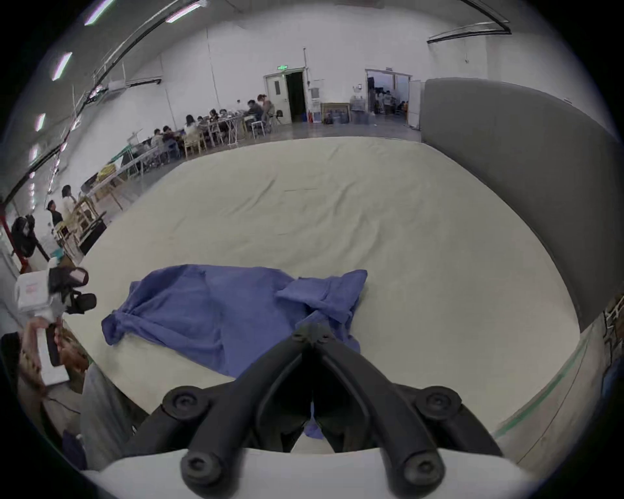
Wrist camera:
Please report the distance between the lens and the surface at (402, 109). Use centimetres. 561.1 cm.
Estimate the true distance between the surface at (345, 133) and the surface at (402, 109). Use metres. 4.253 m.
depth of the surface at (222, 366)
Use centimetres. 17.0 cm.
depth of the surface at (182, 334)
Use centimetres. 21.1 cm.
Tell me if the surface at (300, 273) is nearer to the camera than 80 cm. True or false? True.
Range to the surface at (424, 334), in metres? 0.210 m.
